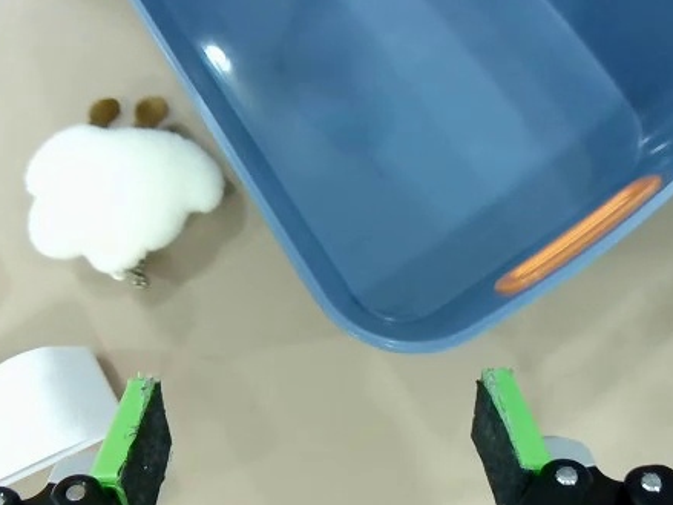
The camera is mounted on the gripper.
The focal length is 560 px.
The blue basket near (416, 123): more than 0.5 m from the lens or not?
nope
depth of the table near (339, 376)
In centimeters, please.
The depth is 27.2 cm.
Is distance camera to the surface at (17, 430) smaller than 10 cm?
nope
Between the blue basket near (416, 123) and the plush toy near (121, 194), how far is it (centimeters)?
roughly 15.0 cm
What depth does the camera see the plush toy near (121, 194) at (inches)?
9.6 in or so.
